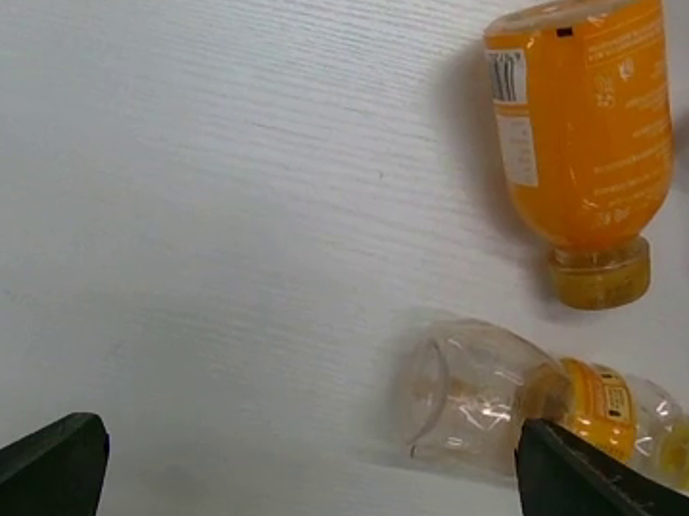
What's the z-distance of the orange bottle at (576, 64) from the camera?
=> Roughly 25.1 cm.
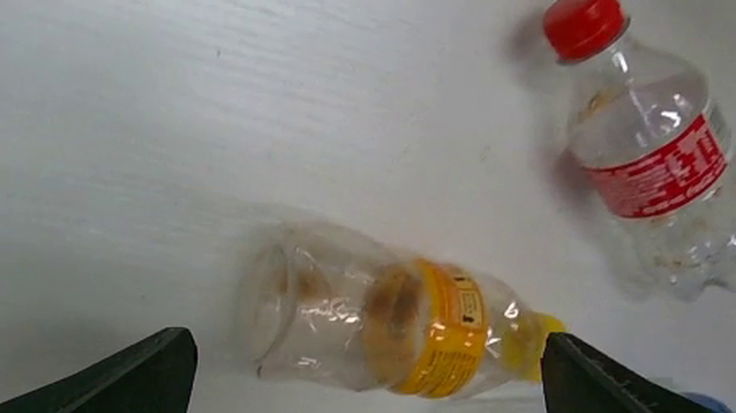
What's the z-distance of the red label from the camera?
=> Roughly 26.6 cm.
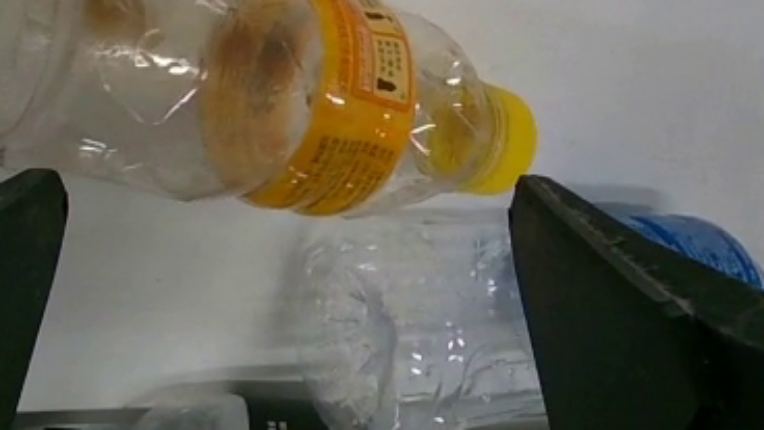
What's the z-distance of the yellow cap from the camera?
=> Roughly 22.7 cm.
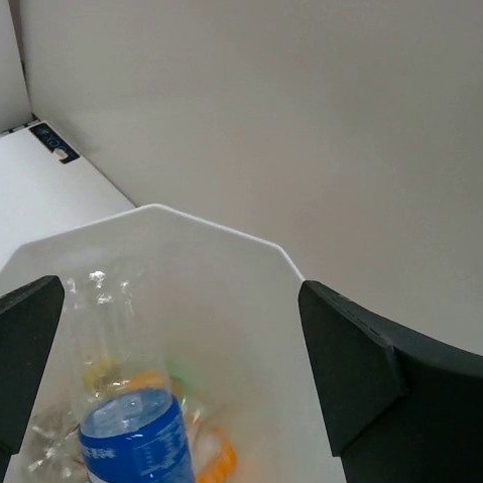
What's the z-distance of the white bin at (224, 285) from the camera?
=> Roughly 27.6 cm.
